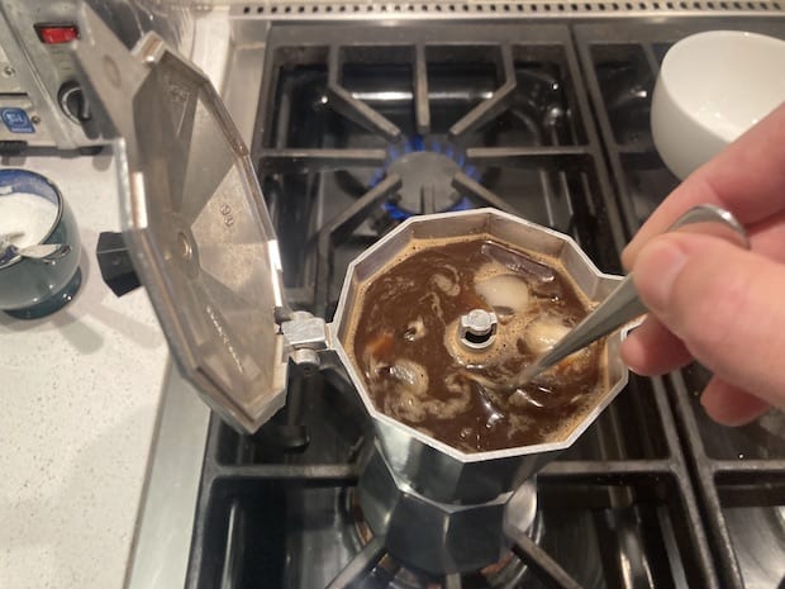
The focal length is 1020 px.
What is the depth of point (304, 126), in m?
0.627
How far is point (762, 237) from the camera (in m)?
0.444
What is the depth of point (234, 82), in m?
0.616
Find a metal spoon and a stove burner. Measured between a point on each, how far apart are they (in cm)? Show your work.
Metal spoon: pixel (628, 295), depth ~ 36.2 cm
Stove burner: pixel (426, 177), depth ~ 56.5 cm
Offset across the image ~ 9.2 cm
Depth offset = 56.5 - 36.2 = 20.3 cm
Total distance = sqrt(offset across the image**2 + depth offset**2) = sqrt(9.2**2 + 20.3**2) = 22.3 cm
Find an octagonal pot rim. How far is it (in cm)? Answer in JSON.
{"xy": [423, 436], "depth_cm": 36.4}
